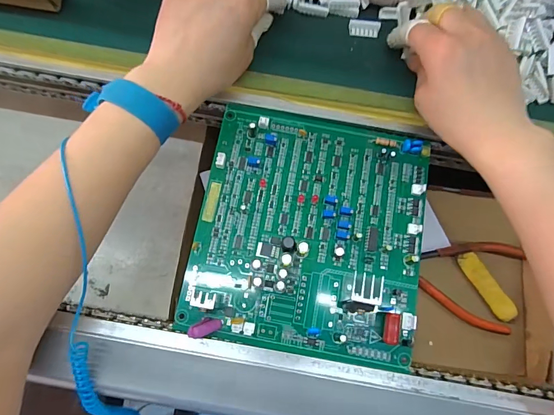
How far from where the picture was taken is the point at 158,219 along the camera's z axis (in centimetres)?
39.9

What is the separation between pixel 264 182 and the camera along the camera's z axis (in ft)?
1.003

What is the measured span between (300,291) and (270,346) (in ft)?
0.149

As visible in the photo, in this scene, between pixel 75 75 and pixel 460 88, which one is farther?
pixel 75 75

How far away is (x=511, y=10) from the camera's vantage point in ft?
1.081

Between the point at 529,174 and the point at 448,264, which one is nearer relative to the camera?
the point at 529,174

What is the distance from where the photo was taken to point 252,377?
259 millimetres

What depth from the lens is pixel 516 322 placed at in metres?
0.380

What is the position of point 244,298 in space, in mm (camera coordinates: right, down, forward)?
(-25, 69, 283)

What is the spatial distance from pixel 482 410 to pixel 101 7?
0.465m

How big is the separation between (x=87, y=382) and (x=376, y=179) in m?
0.260

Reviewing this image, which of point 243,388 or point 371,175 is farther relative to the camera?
point 371,175

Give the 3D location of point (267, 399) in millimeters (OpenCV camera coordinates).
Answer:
(-7, 132, 255)

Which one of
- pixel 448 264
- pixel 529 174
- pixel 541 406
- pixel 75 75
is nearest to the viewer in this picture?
pixel 529 174

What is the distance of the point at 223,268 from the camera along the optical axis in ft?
0.943

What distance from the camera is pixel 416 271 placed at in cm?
29.0

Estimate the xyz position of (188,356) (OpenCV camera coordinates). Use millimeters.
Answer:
(-62, 105, 262)

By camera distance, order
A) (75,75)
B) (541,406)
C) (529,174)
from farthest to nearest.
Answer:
(75,75)
(541,406)
(529,174)

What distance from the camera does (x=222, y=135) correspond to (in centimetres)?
31.6

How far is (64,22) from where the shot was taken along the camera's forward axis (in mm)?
343

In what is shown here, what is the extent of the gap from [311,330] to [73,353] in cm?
16.2

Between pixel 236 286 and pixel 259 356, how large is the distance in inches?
2.10

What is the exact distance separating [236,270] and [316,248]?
2.55 inches
